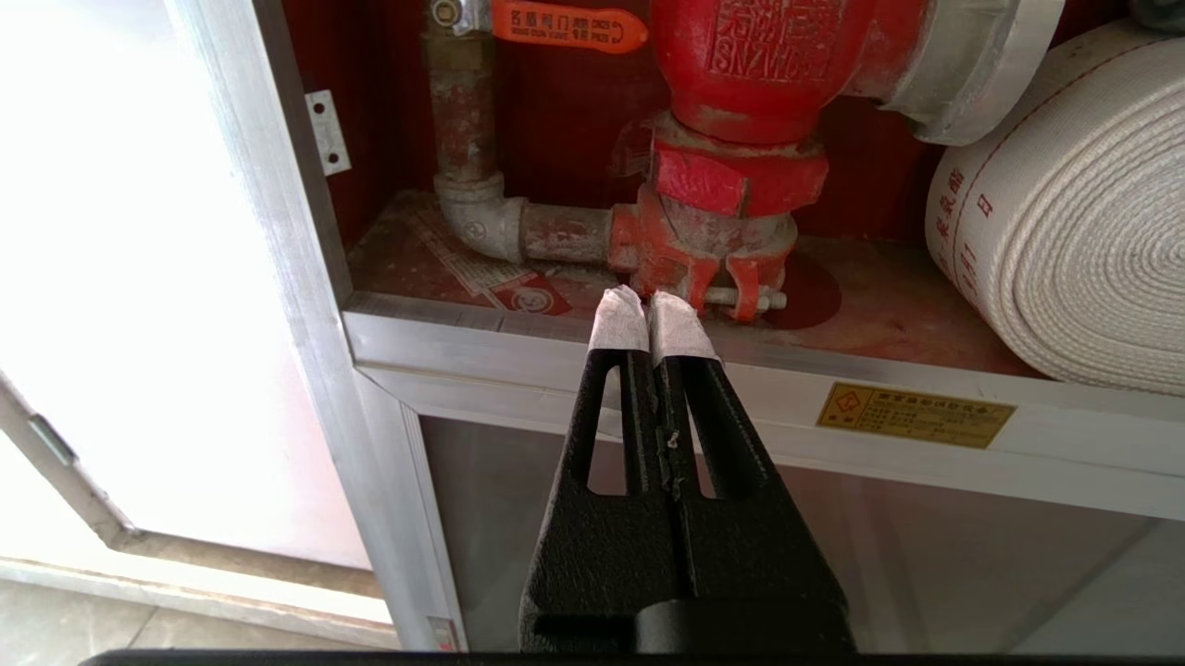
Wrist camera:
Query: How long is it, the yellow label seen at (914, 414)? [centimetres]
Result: Approximately 9.2 cm
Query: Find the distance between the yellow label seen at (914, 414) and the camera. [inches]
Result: Approximately 12.6 in
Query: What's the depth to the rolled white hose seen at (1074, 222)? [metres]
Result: Approximately 0.283 m
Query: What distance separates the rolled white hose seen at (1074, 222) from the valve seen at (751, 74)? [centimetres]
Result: Approximately 17.0 cm
